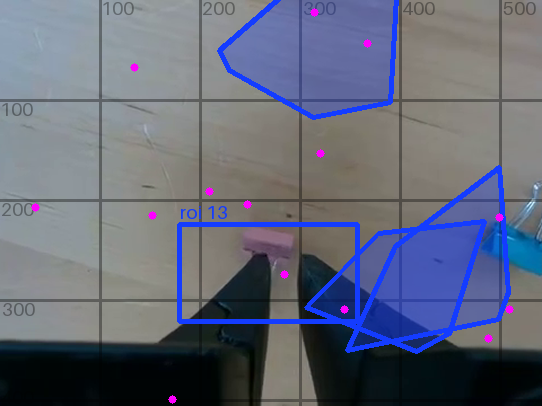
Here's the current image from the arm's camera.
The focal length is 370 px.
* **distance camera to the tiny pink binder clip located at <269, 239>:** 11.7 cm.
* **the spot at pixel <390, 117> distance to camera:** 10.7 cm.
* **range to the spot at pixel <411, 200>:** 11.1 cm.
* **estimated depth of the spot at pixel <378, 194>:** 11.2 cm.
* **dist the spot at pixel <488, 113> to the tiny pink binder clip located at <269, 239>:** 7.2 cm.
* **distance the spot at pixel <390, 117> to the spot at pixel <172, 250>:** 8.1 cm.
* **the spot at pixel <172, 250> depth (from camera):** 12.4 cm.
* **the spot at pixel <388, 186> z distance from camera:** 11.1 cm.
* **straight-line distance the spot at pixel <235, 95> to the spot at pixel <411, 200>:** 6.1 cm.
